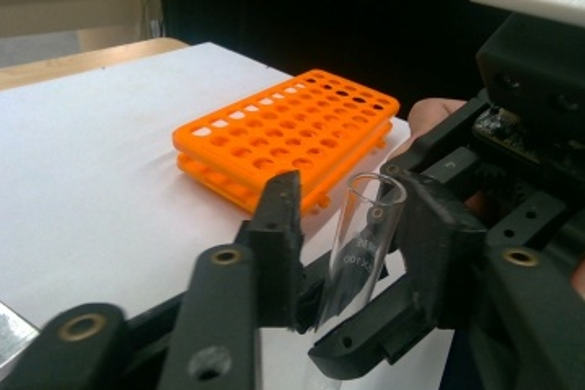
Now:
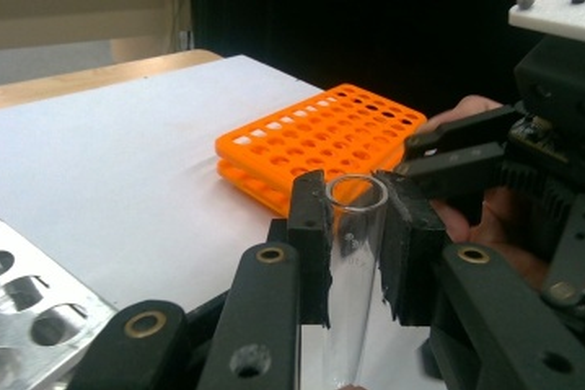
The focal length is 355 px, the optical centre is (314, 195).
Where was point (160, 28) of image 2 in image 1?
[128, 18]
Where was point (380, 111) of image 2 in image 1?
[351, 97]
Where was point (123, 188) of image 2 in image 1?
[74, 187]
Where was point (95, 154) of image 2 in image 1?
[44, 151]
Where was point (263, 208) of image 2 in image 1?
[226, 202]
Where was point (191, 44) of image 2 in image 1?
[163, 33]
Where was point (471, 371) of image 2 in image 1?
on the gripper
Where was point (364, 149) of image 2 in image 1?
[333, 136]
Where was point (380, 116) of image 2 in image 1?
[351, 102]
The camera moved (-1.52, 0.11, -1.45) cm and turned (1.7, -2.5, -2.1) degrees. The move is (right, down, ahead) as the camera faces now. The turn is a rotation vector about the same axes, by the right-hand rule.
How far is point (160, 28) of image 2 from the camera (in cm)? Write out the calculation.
Same point in image 1: (128, 18)
Lens distortion: small
Corrected for the turn = (128, 18) rotated by (-1.7, 2.5, 2.1) degrees = (156, 28)
Parallax in x = 156 - 160 = -4 px, too small to triangulate
Depth: about 168.6 cm
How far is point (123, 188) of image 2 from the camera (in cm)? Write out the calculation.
Same point in image 1: (74, 187)
Lens distortion: small
Corrected for the turn = (74, 187) rotated by (-1.7, 2.5, 2.1) degrees = (96, 189)
Parallax in x = 96 - 123 = -27 px
Pixels from centre = 96 - 314 = -218 px
Depth = (focal length * move right - pixels from centre * move ahead) / parallax = (355 * (-1.52) - (-218) * (-1.45)) / (-27) = (-539.6 - 316.1) / (-27) = -855.7 / (-27) = 31.7 cm
